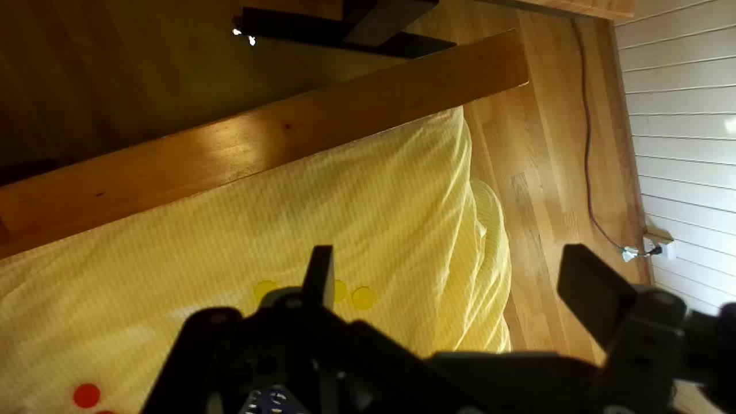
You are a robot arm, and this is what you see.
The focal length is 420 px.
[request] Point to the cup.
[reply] cup not visible
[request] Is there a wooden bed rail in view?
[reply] yes
